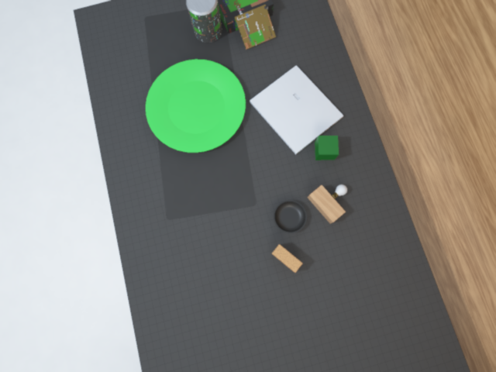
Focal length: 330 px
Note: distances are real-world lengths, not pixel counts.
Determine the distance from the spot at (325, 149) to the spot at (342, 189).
About 10.0 cm.
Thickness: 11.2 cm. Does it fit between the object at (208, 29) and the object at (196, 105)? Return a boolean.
False
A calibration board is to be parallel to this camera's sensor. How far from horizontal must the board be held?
About 12 degrees.
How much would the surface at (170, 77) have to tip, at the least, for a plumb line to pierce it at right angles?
About 13 degrees.
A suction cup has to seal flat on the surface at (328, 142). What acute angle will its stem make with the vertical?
About 0 degrees.
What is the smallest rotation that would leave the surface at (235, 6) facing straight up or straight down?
About 0 degrees.
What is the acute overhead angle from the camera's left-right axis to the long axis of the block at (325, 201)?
About 51 degrees.
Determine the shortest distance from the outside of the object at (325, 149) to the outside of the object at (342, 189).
About 6.4 cm.
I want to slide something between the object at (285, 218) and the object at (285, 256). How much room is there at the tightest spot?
About 3.1 cm.
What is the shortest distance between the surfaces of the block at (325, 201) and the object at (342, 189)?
About 0.7 cm.
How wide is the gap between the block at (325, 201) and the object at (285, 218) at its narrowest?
About 2.5 cm.
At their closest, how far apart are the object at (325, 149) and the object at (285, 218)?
About 11.6 cm.
